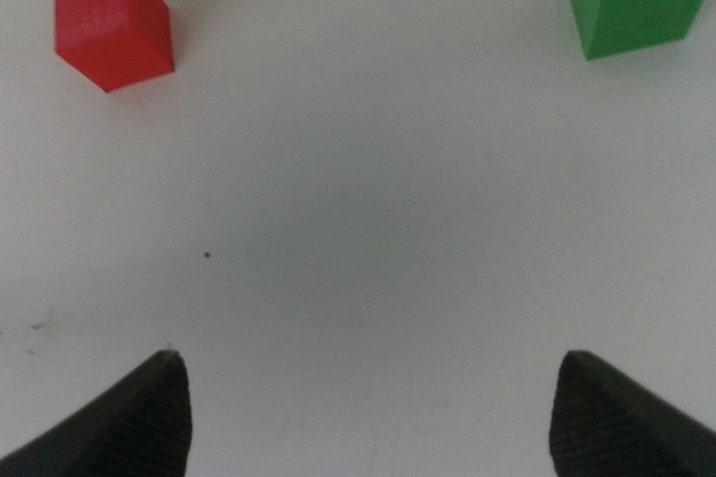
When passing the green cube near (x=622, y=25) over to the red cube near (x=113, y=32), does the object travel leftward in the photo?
yes

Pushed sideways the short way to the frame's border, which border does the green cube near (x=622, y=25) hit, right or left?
right

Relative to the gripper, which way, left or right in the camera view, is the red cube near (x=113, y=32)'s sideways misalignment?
left

